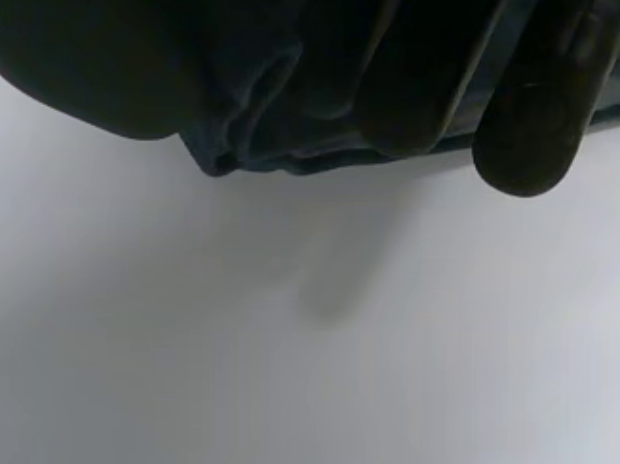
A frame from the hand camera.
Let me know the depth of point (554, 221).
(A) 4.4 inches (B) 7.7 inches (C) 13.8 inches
C
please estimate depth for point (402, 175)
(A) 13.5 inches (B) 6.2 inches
A
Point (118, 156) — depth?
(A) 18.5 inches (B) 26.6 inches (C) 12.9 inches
C
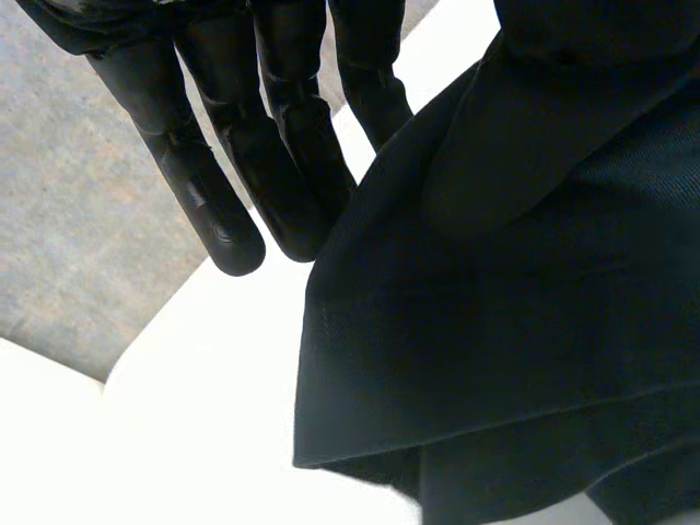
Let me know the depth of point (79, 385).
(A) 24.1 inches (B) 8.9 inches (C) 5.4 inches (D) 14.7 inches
A
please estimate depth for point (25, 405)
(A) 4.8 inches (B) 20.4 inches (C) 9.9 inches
B
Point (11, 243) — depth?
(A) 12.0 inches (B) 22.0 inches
B
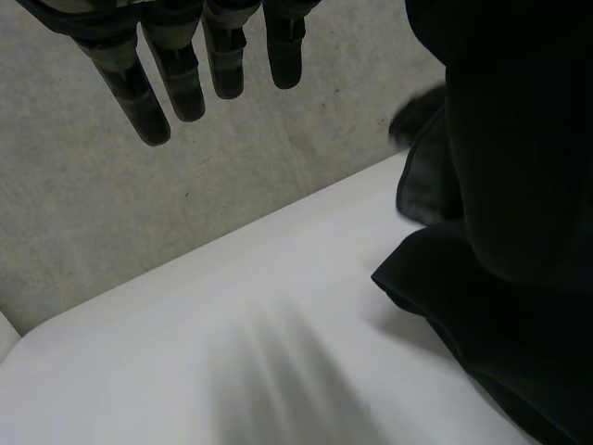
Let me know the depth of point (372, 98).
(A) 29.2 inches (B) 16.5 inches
A
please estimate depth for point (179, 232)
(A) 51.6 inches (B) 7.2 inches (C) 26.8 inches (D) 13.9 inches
C
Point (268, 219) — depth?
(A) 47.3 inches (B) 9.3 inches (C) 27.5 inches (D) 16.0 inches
C
